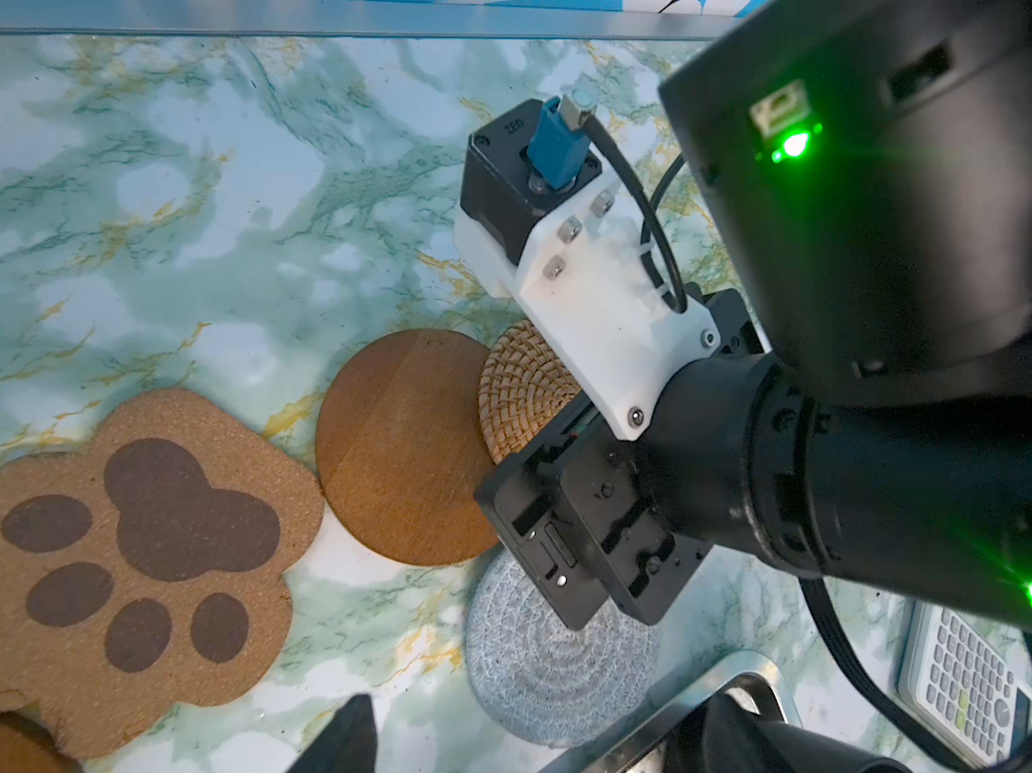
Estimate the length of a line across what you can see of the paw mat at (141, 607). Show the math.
Real span ≈ 10.4 cm
Endpoints: (61, 452), (192, 705)
Span in the image = √((192 − 61)² + (705 − 452)²) = 285 px
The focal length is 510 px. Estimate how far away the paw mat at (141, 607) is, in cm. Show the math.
Distance from the camera = focal length × real span ÷ span in the image = 510 × 10.4 ÷ 285 = 18.6 cm
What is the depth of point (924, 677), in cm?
36.6
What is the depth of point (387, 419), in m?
0.24
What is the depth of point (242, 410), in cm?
22.9
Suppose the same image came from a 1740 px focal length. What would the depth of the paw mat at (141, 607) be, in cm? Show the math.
Distance from the camera = focal length × real span ÷ span in the image = 1740 × 10.4 ÷ 285 = 63.5 cm
